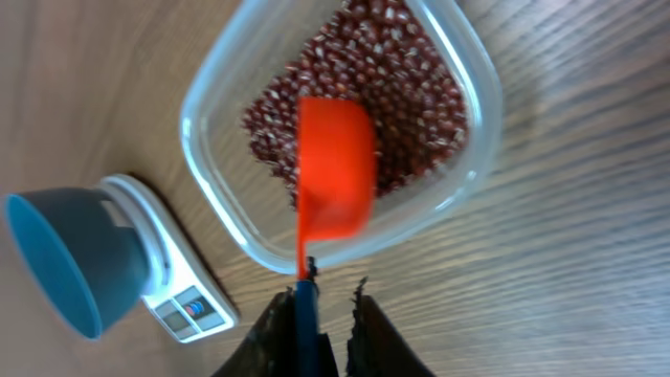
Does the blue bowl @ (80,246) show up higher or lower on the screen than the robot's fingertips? Higher
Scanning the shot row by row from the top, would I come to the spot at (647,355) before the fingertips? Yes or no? No
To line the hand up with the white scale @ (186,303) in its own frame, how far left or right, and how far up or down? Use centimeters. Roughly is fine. Left: 17 cm, down: 21 cm
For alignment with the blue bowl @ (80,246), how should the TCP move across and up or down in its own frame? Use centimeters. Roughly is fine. Left: 22 cm, down: 10 cm
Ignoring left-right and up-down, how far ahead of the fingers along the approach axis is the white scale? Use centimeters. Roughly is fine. 23 cm
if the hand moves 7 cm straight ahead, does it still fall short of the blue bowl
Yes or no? Yes
